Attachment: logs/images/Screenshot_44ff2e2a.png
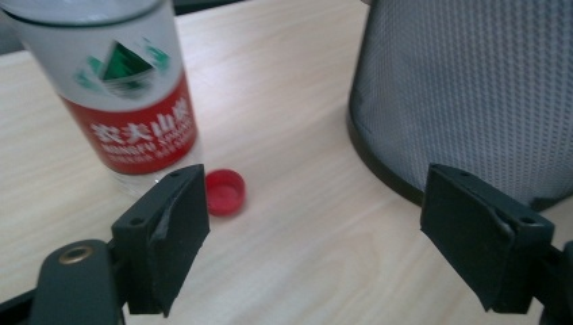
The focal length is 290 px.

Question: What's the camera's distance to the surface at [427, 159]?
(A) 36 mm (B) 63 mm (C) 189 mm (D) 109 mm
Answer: C

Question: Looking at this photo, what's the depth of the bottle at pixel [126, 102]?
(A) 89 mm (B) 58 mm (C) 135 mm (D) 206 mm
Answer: C

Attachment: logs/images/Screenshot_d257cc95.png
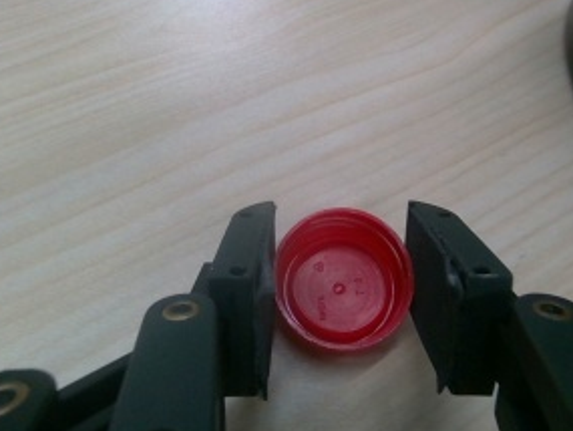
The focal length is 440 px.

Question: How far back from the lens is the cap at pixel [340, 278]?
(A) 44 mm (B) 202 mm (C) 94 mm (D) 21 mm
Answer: C

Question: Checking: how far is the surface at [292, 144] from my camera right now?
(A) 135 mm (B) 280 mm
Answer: A

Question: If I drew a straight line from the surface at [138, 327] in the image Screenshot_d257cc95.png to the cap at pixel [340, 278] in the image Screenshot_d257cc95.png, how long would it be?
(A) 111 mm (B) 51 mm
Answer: B

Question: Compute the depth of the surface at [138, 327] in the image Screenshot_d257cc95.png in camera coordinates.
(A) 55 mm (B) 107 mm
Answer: B

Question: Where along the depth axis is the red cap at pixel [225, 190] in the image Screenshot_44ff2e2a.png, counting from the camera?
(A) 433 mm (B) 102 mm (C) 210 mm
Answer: C

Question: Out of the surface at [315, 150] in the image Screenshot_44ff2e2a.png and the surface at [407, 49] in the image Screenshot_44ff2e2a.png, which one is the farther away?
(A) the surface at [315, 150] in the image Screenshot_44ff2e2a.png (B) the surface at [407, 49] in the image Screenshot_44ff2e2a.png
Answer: A

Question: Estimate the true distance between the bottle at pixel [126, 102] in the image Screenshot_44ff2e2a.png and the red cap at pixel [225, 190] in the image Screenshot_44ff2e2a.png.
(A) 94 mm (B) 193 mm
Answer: A

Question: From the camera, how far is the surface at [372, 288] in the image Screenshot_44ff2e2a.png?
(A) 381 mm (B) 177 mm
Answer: B

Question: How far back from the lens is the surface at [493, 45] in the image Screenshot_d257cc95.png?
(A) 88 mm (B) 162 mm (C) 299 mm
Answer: B

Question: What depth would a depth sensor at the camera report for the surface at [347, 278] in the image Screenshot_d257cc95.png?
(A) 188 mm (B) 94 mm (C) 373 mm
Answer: B

